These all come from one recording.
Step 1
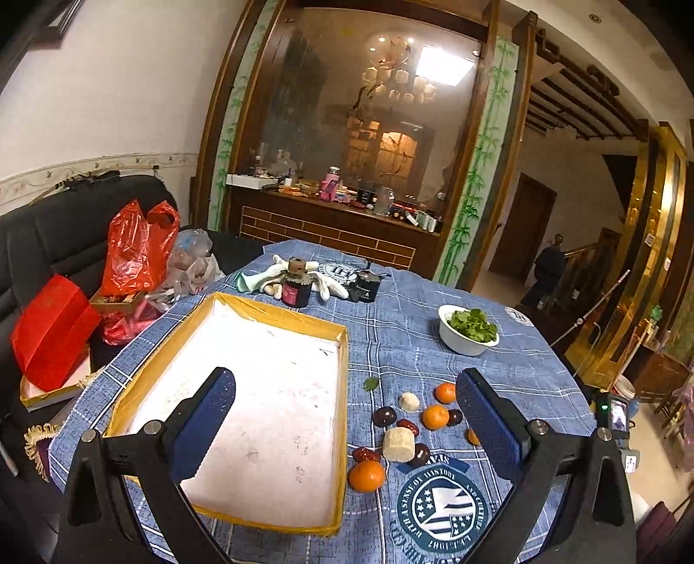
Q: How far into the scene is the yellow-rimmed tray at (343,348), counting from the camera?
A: The estimated depth of the yellow-rimmed tray at (343,348) from the camera is 15.4 inches.
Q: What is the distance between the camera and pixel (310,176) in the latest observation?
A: From where the picture was taken, pixel (310,176) in the latest observation is about 56.9 inches away.
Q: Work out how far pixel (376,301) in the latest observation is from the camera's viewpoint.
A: Pixel (376,301) in the latest observation lies at roughly 24.7 inches from the camera.
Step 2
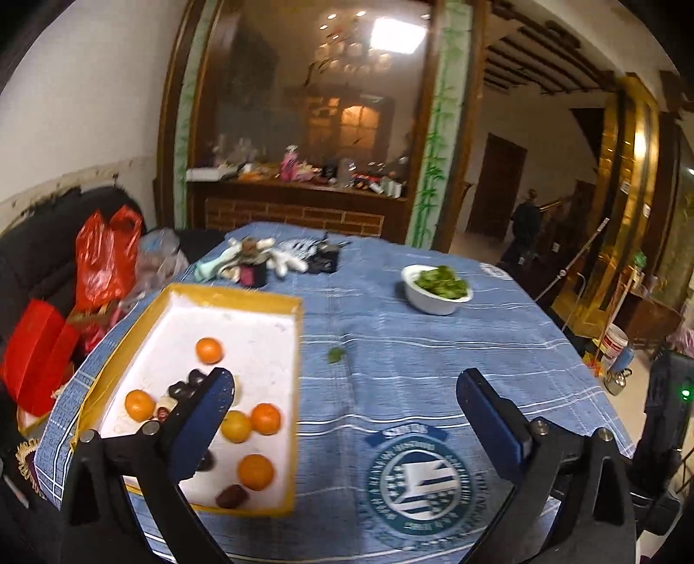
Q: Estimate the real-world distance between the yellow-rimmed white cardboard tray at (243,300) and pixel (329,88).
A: The straight-line distance between the yellow-rimmed white cardboard tray at (243,300) and pixel (329,88) is 52.8 inches.
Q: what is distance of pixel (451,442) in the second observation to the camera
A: The distance between the lens and pixel (451,442) in the second observation is 10.2 inches.
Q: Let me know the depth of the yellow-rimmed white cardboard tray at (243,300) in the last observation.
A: The yellow-rimmed white cardboard tray at (243,300) in the last observation appears at a camera distance of 15.8 inches.
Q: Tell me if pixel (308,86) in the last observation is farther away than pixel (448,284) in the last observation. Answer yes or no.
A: Yes
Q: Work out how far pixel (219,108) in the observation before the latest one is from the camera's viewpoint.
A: Pixel (219,108) in the observation before the latest one appears at a camera distance of 47.6 inches.
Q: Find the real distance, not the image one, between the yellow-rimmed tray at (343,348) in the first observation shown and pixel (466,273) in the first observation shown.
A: Measured point to point, the yellow-rimmed tray at (343,348) in the first observation shown and pixel (466,273) in the first observation shown are 51.9 inches apart.
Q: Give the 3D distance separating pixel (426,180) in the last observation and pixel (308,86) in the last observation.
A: Taking depth into account, pixel (426,180) in the last observation and pixel (308,86) in the last observation are 33.8 inches apart.
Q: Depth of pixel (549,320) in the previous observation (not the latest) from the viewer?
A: Along the camera's viewing axis, pixel (549,320) in the previous observation (not the latest) is 99.0 inches out.
